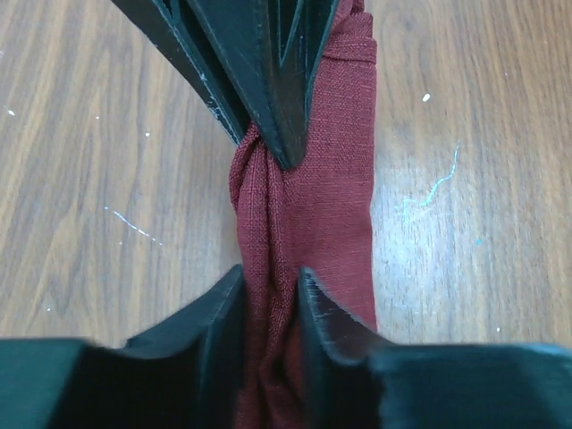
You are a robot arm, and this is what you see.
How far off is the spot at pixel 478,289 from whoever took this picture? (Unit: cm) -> 18.7 centimeters
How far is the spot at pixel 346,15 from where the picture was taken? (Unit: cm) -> 14.1 centimeters
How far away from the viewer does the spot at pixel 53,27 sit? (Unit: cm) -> 24.4 centimeters
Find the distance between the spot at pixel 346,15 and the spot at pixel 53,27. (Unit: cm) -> 22.3 centimeters
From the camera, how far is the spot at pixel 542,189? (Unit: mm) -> 196 millimeters
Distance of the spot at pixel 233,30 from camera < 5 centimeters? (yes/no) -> no
